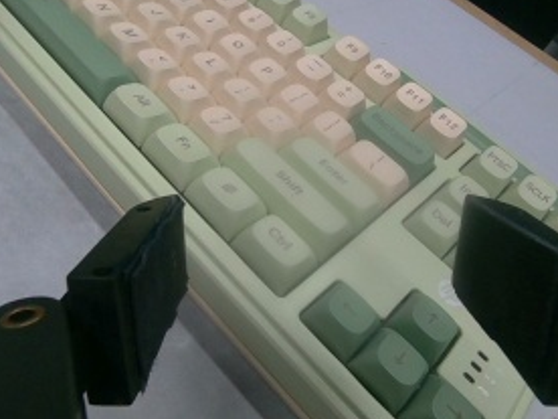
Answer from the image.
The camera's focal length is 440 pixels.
[request] If the Ctrl key @ (x=269, y=247) were pushed sideways until it fit snugly against the long sage-green space bar, which way would it travel in the photo, left or right?
[reply] Left
[request] Which is nearer the right edge of the frame, the Ctrl key @ (x=269, y=247) or the long sage-green space bar?
[reply] The Ctrl key
[request] Stitching this image onto the left end of a panorama, would the keyboard @ (x=187, y=73) sit nearer the stitch line than the far edge?
[reply] No
